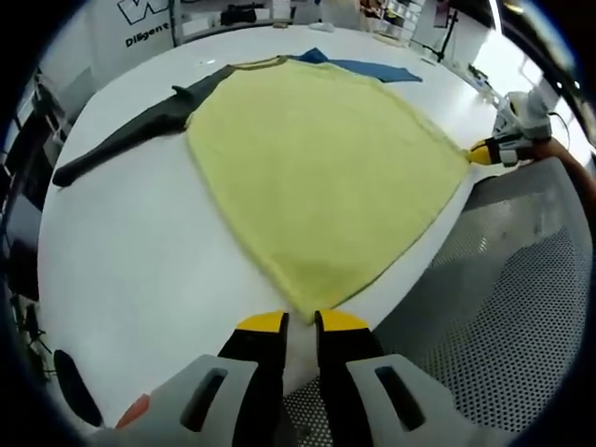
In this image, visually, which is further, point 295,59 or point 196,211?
point 295,59

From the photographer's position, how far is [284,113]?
213 millimetres

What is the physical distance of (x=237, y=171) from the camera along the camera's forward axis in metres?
0.168

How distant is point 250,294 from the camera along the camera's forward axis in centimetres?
12.7

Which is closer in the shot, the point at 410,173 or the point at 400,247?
the point at 400,247

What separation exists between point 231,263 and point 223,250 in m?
0.012

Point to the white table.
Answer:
[130, 250]

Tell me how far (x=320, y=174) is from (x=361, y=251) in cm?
7.8

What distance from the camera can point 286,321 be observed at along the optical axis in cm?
9.7

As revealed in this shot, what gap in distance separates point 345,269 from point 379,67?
543 millimetres

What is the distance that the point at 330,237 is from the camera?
0.150 m

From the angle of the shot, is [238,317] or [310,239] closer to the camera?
[238,317]

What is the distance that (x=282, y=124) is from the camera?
0.667 ft

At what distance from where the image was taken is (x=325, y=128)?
209 mm

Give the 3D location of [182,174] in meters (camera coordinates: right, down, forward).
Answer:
(-0.118, -0.048, 0.166)

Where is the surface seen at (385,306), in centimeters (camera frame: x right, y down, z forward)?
(6.2, 6.3, 13.1)

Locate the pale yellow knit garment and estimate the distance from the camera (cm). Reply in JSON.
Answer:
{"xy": [321, 168], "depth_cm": 18.0}

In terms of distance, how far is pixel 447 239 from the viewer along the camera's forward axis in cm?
16.3

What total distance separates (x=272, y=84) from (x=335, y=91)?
0.322 ft
